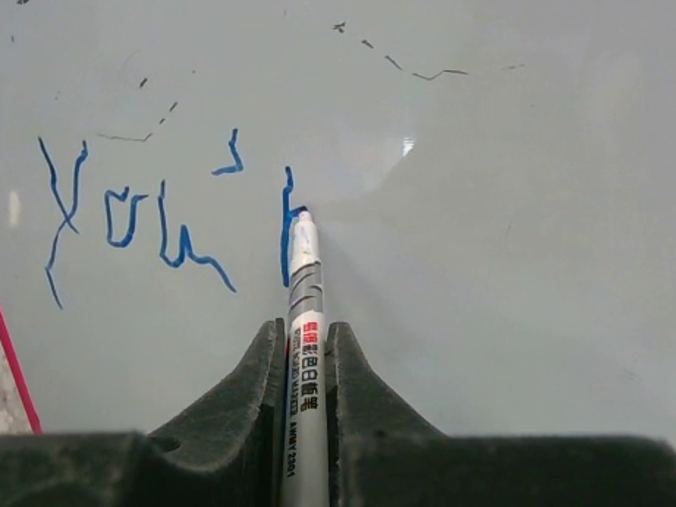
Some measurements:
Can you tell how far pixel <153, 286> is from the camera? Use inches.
Approx. 9.4 inches
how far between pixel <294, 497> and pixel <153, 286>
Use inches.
Approx. 6.4 inches
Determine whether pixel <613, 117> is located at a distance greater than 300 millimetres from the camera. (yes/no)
No
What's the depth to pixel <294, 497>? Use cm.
Approx. 9.5 centimetres
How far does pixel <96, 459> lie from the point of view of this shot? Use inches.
Approx. 1.4 inches
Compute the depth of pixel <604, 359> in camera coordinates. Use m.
Approx. 0.192 metres
